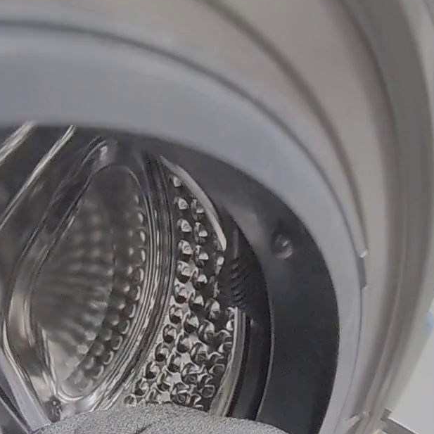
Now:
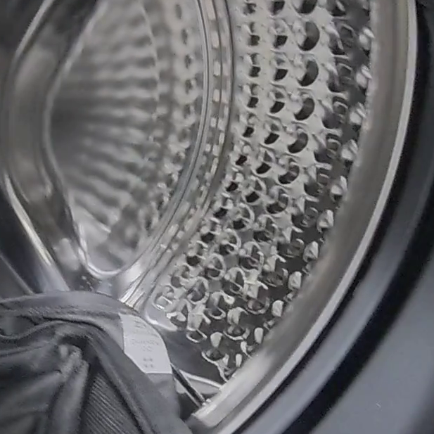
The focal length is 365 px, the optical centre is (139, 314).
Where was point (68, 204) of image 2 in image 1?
[47, 350]
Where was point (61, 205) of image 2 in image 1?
[41, 352]
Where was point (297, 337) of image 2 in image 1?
out of view
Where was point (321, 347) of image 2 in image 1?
out of view
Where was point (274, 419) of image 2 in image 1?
out of view
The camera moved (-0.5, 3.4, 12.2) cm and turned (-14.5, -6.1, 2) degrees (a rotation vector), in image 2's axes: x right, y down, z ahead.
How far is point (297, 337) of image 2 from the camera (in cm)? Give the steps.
Match in image 1: out of view, so can't triangulate
Estimated depth ≈ 16.8 cm
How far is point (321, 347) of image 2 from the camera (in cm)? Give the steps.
Match in image 1: out of view, so can't triangulate
Estimated depth ≈ 15.3 cm
